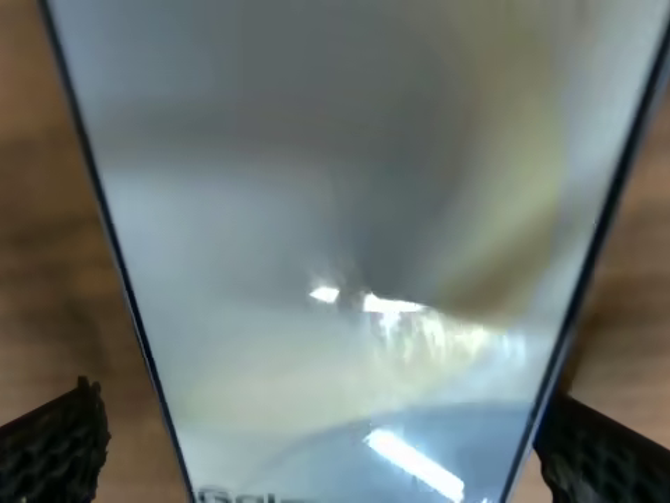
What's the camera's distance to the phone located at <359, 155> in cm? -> 6.6 cm
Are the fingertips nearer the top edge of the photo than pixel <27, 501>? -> yes
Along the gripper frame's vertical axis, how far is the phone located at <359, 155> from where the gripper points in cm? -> up 5.6 cm
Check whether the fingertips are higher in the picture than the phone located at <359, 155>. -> no
